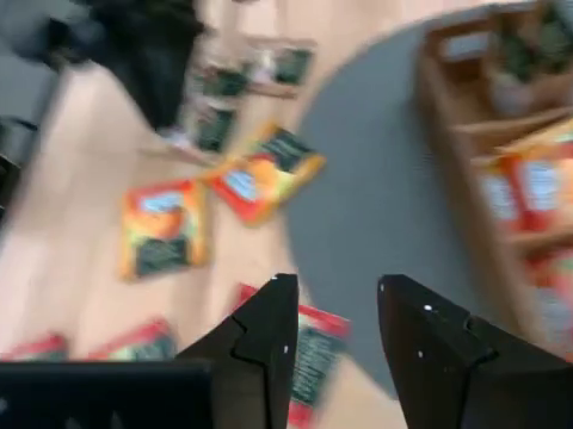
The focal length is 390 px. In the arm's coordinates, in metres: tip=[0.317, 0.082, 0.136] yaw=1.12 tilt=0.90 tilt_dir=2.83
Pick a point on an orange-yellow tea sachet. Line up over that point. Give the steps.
Orange-yellow tea sachet: at (257, 179)
Where the gripper would land: (360, 364)
Gap right in the picture ≈ -0.069 m
Gap up in the picture ≈ 0.138 m
Picture right, in the arm's axes = (cos(yaw), sin(yaw)) = (cos(1.12), sin(1.12)) = (0.436, 0.900)
Picture up, in the arm's axes = (-sin(yaw), cos(yaw)) = (-0.900, 0.436)
Move = gap right × picture right + gap up × picture up = -0.069 × (0.436, 0.900) + 0.138 × (-0.900, 0.436) = (-0.154, -0.002) m
New position = tip + move = (0.317, 0.082) + (-0.154, -0.002) = (0.163, 0.080) m
Distance to move = √((-0.154)² + (-0.002)²) = 0.154 m
Lined up already (within 0.02 m)? 0.154 ≥ 0.02, so no
